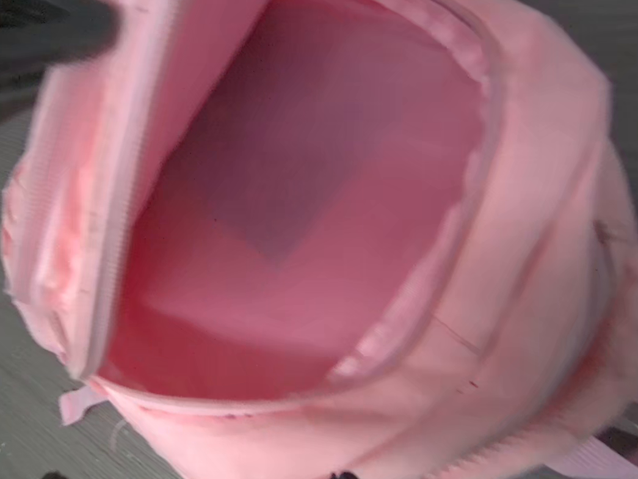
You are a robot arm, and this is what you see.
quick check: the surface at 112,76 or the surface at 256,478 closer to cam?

the surface at 112,76

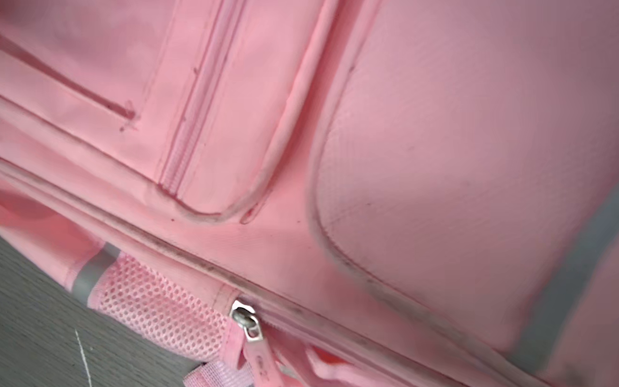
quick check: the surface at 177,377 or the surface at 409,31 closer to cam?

the surface at 409,31

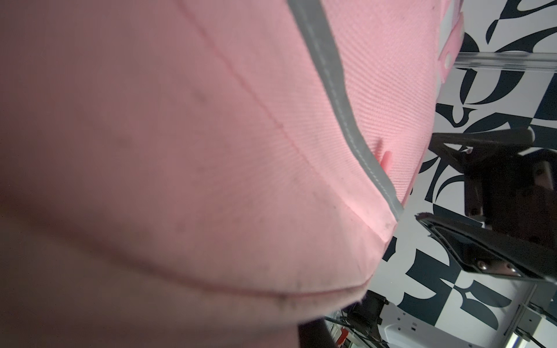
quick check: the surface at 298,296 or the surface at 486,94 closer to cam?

the surface at 298,296

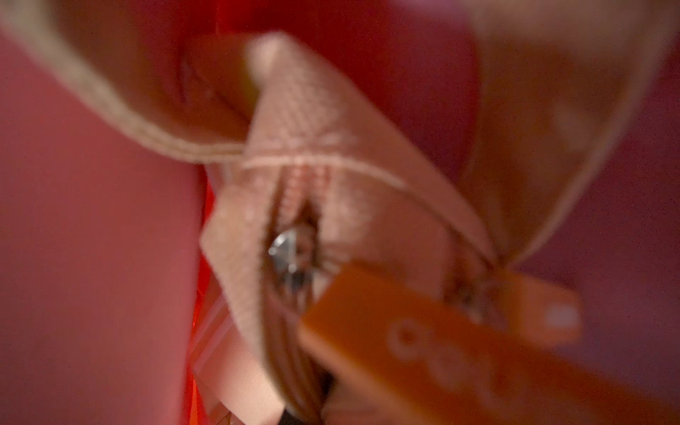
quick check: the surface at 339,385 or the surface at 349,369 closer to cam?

the surface at 349,369

